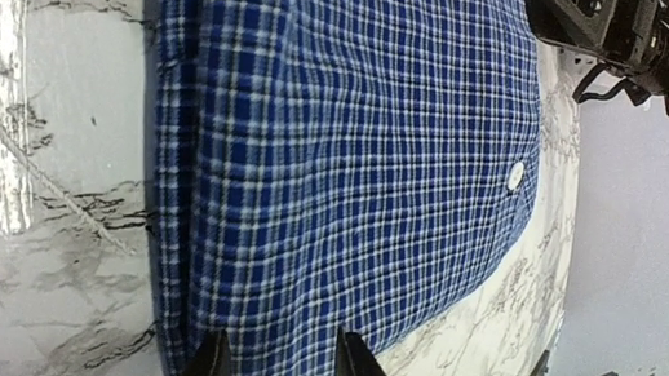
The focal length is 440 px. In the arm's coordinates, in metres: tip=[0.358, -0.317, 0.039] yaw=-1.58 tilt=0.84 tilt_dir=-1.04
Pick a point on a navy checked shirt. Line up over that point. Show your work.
Navy checked shirt: at (346, 98)
Where the gripper would land: (244, 332)
Offset right in the image ≈ 0.043 m
Offset up in the image ≈ 0.059 m
Image right, in the arm's axes = (cos(yaw), sin(yaw)) = (cos(-1.58), sin(-1.58)) = (-0.009, -1.000)
Image up, in the arm's axes = (-sin(yaw), cos(yaw)) = (1.000, -0.009)
Move = offset right · image right + offset up · image up = 0.043 · (-0.009, -1.000) + 0.059 · (1.000, -0.009) = (0.059, -0.044) m
New position = tip + move = (0.358, -0.317) + (0.059, -0.044) = (0.417, -0.361) m
Distance to move = √(0.059² + (-0.044)²) = 0.074 m
Already lined up (within 0.02 m)? 0.074 ≥ 0.02, so no
